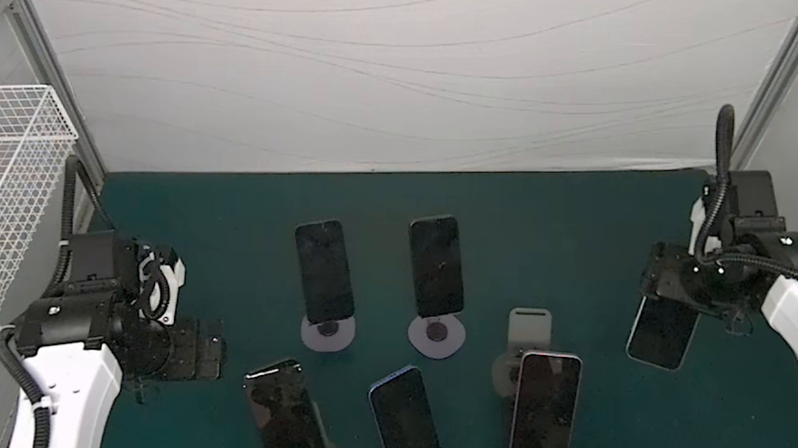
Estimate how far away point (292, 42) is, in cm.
106.8
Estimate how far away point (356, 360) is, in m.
1.021
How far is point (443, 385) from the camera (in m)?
0.987
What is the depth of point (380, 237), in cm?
95.4
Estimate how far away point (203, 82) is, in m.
1.113
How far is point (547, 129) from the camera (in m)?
1.226
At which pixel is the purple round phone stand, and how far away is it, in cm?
(436, 337), 102.3 cm
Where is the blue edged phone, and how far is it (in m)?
(401, 410), 0.791 m
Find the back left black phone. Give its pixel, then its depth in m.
(325, 276), 0.960 m
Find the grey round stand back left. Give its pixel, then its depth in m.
(336, 336), 1.025 m
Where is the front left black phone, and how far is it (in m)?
(301, 433), 0.850 m
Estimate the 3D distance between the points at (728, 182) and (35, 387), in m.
0.642
